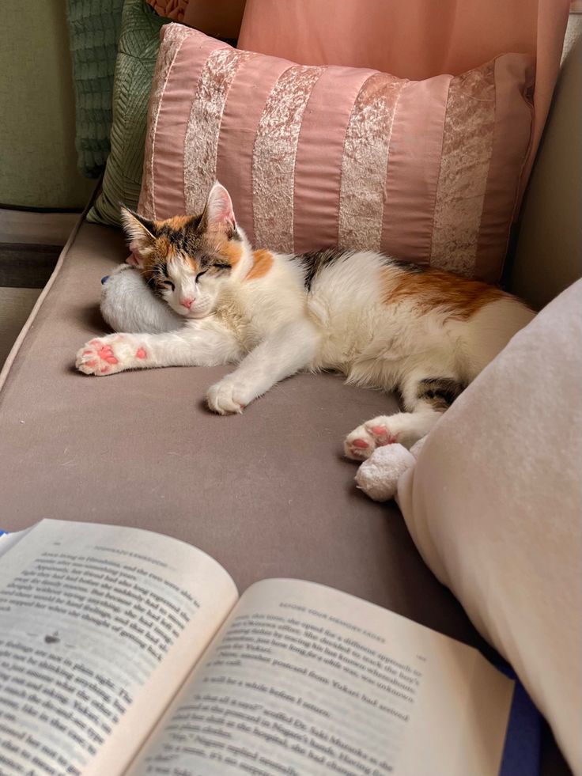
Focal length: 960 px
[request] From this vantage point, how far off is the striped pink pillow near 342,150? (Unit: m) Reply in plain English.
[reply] I'd say 1.09 m.
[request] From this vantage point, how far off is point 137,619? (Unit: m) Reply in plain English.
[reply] I'd say 0.74 m.
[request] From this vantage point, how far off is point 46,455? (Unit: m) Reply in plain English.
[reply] I'd say 0.91 m.
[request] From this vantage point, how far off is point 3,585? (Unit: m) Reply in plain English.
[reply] I'd say 0.77 m.
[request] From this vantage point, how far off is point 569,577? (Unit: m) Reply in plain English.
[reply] I'd say 0.69 m.
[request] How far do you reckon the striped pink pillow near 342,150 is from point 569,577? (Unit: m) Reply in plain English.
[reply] They're about 0.59 m apart.
